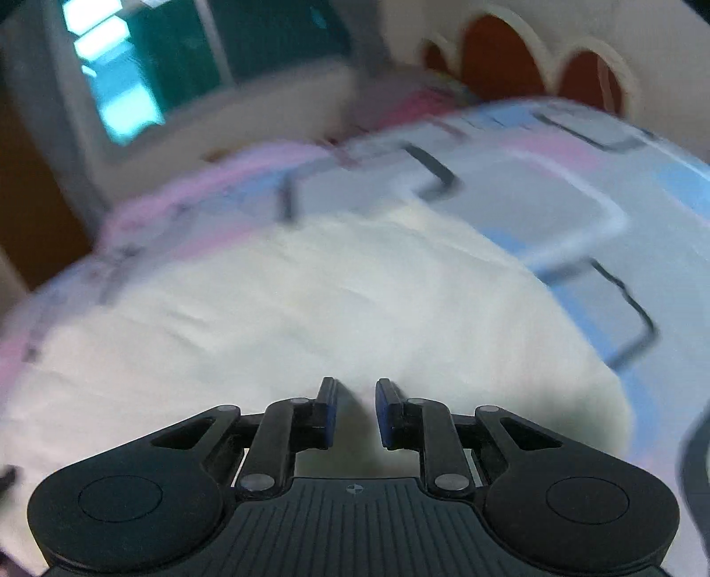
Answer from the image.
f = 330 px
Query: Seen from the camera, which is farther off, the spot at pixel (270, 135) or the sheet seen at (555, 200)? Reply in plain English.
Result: The spot at pixel (270, 135) is further away.
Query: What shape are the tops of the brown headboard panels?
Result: The tops of the brown panels are rounded, like arches.
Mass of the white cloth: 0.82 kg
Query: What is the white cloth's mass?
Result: 0.82 kg
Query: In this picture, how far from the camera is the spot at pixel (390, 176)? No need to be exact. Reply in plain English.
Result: The camera is 491 millimetres from the spot at pixel (390, 176).
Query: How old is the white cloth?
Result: Can't tell from the photo.
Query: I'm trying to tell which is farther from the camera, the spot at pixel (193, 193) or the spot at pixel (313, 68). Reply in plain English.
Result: That would be the spot at pixel (313, 68).
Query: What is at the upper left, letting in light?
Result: A window.
